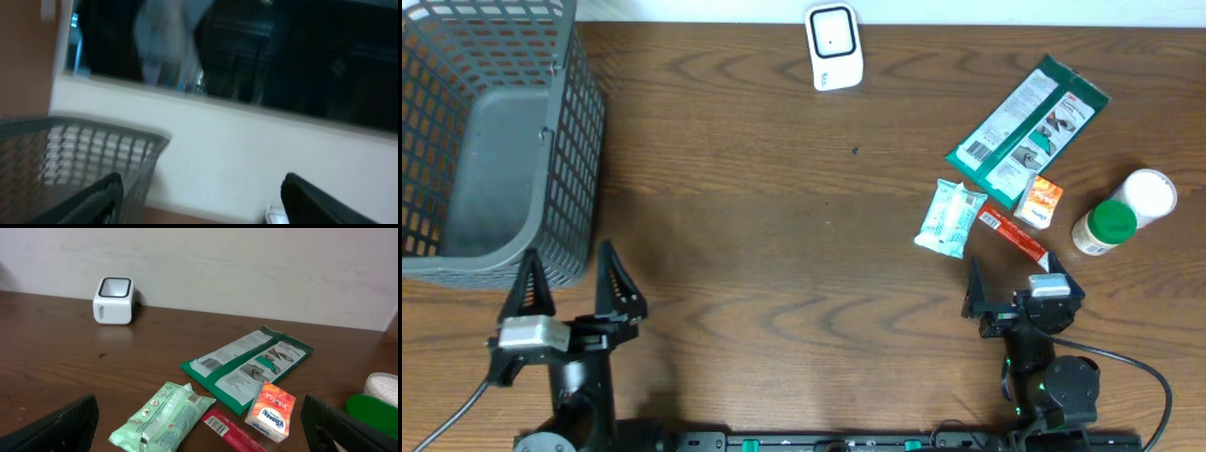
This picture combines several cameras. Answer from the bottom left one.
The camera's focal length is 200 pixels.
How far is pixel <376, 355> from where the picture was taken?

48.6cm

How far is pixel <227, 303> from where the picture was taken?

60.6cm

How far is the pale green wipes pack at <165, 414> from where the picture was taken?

26.8cm

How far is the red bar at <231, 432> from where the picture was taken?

26.7cm

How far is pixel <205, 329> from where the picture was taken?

52.1cm

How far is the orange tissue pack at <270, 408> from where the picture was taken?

27.2cm

